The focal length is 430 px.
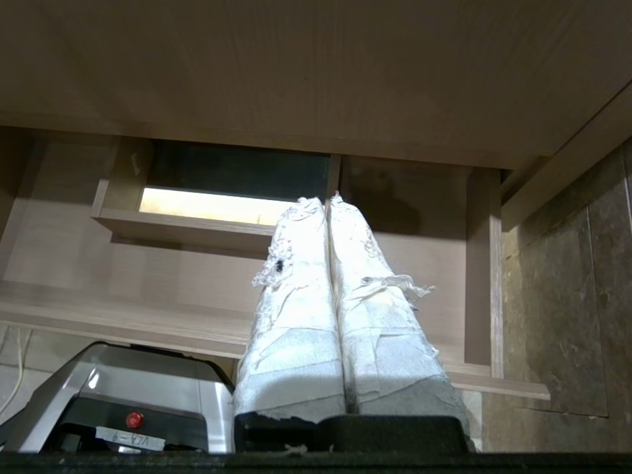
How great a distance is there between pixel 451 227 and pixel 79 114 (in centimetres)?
67.6

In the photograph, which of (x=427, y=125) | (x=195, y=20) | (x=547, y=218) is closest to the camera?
(x=195, y=20)

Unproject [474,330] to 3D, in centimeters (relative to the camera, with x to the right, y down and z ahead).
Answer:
(26.1, 15.4, 71.4)

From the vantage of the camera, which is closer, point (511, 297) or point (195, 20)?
point (195, 20)

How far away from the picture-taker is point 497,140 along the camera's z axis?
598mm

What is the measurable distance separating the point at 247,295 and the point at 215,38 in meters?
0.460

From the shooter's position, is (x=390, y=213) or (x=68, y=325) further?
(x=390, y=213)

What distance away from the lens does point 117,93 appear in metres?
0.567

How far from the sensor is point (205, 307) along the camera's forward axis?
0.772m

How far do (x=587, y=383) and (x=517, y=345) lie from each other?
210 mm

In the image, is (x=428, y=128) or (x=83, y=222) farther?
(x=83, y=222)

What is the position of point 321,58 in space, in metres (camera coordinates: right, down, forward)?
(0.006, -0.198, 0.472)

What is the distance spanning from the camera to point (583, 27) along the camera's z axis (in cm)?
40.8

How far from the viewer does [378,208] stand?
0.839m

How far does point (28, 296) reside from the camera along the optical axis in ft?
2.541

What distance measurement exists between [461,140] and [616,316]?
304 mm

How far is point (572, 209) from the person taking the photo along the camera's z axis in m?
0.696

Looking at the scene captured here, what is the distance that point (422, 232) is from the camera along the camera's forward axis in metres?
0.826

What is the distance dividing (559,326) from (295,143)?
508mm

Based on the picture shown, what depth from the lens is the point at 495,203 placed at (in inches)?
28.55

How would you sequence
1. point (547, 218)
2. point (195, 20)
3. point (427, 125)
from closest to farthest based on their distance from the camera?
point (195, 20)
point (427, 125)
point (547, 218)

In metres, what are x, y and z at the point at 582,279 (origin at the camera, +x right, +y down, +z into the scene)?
(0.394, 0.063, 0.651)

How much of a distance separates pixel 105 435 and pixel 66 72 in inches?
23.18
